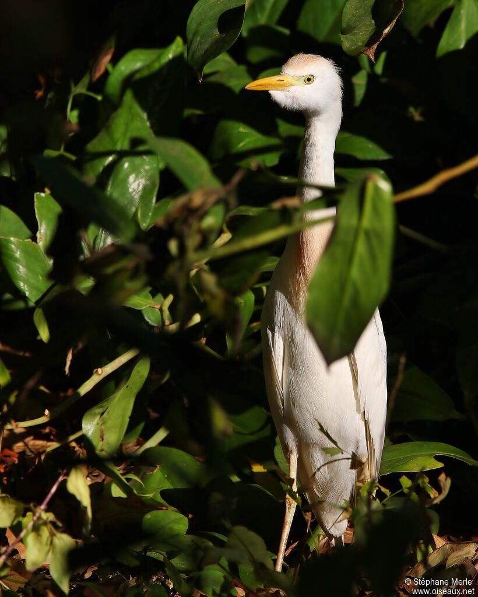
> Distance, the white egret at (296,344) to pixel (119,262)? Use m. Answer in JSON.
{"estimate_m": 0.375}
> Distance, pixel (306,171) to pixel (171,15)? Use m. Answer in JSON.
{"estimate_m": 0.323}
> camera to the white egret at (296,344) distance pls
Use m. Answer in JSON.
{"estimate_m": 0.828}
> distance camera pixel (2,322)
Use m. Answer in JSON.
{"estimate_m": 1.064}
